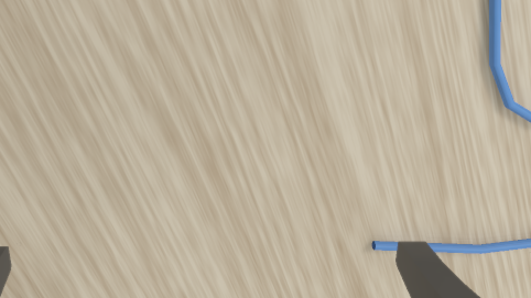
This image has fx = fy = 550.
The TCP reaches the point at (136, 57) after a tool-frame translation of 18 millimetres to the left, 14 millimetres up and 70 millimetres forward.
For the fingers to line up with the point at (307, 169), the hand should shift 35 millimetres to the right.
From the hand's current position, the point at (95, 181) is to the left.
